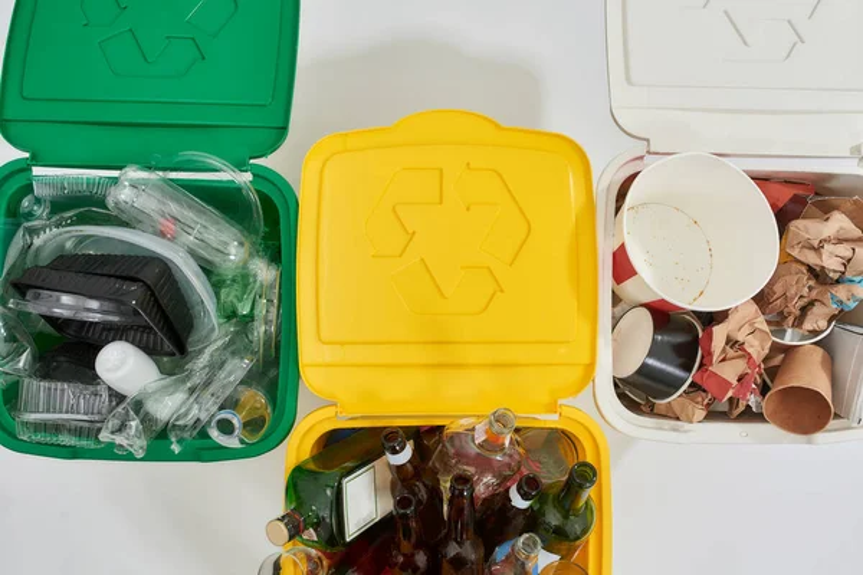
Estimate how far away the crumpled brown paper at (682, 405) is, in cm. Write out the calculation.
Endpoints: (641, 405), (703, 420)
Real size ≈ 9.5 cm
Apparent size = √((703 - 641)² + (420 - 405)²) = 64 px
Focal length ≈ 610 px
Distance = focal length · real size / apparent size = 610 · 9.5 / 64 = 90.5 cm
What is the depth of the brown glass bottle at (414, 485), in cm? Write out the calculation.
Endpoints: (401, 429), (429, 546)
Real size ≈ 15.9 cm
Apparent size = √((429 - 401)² + (546 - 429)²) = 120 px
Distance = focal length · real size / apparent size = 610 · 15.9 / 120 = 80.8 cm
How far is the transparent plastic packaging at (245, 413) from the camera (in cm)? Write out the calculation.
Endpoints: (275, 369), (212, 439)
Real size ≈ 14.1 cm
Apparent size = √((275 - 212)² + (439 - 369)²) = 94 px
Distance = focal length · real size / apparent size = 610 · 14.1 / 94 = 91.5 cm
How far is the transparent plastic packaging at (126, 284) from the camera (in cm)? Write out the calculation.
Endpoints: (8, 283), (219, 326)
Real size ≈ 30.4 cm
Apparent size = √((219 - 8)² + (326 - 283)²) = 215 px
Distance = focal length · real size / apparent size = 610 · 30.4 / 215 = 86.3 cm
